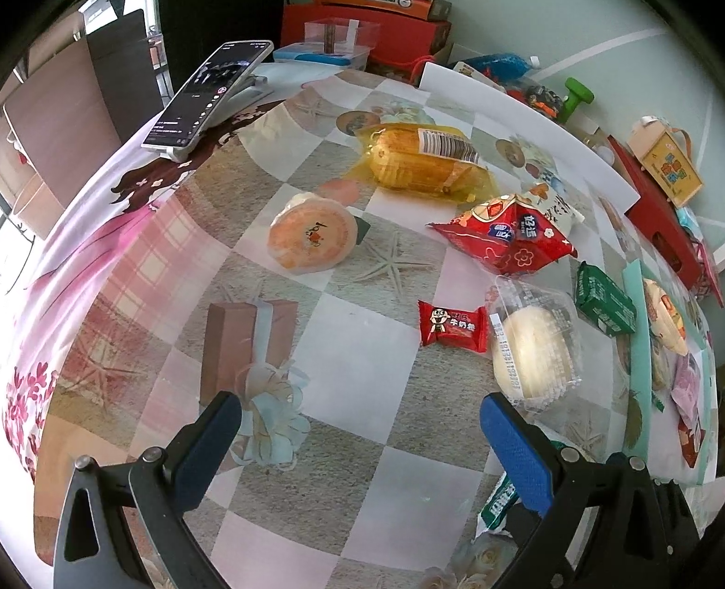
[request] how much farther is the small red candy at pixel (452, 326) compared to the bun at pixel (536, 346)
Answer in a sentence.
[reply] Along the optical axis, the small red candy at pixel (452, 326) is offset behind the bun at pixel (536, 346) by 2.3 cm.
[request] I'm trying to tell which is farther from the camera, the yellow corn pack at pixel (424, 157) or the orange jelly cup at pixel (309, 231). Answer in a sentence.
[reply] In terms of distance to the camera, between the yellow corn pack at pixel (424, 157) and the orange jelly cup at pixel (309, 231) the larger belongs to the yellow corn pack.
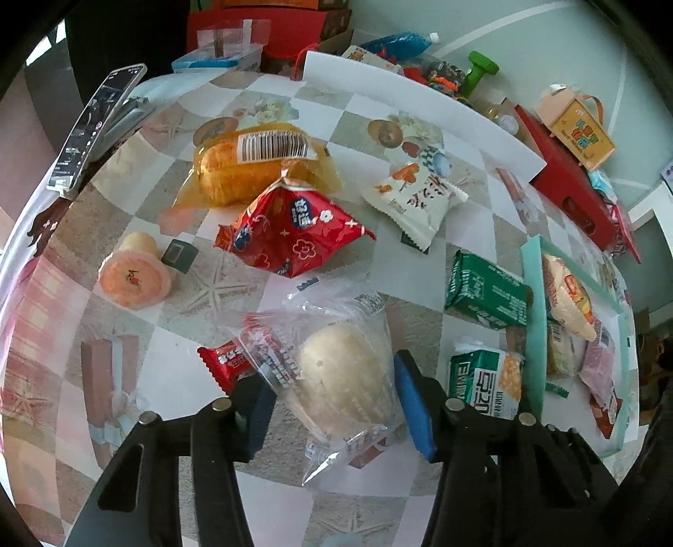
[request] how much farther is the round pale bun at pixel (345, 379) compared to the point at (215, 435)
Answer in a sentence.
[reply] Along the optical axis, the round pale bun at pixel (345, 379) is offset behind the point at (215, 435) by 4.1 cm.
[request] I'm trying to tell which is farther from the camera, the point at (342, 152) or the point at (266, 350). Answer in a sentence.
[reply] In terms of distance to the camera, between the point at (342, 152) and the point at (266, 350) the larger belongs to the point at (342, 152).
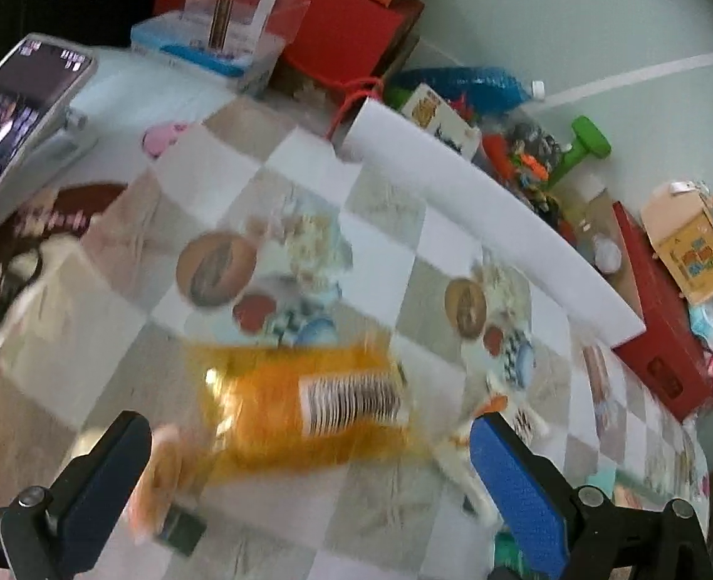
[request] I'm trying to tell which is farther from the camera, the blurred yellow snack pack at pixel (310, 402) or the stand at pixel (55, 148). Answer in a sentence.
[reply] In terms of distance to the camera, between the blurred yellow snack pack at pixel (310, 402) and the stand at pixel (55, 148) the larger belongs to the stand.
